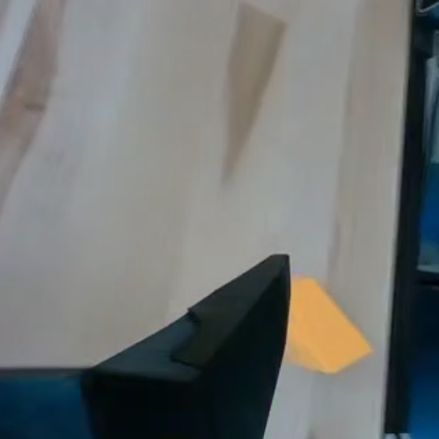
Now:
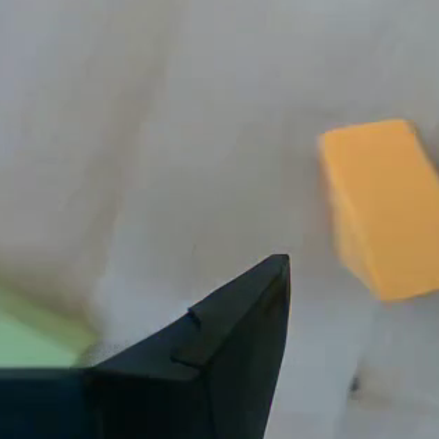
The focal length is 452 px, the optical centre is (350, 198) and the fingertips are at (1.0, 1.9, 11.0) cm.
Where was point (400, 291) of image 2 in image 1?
[335, 366]
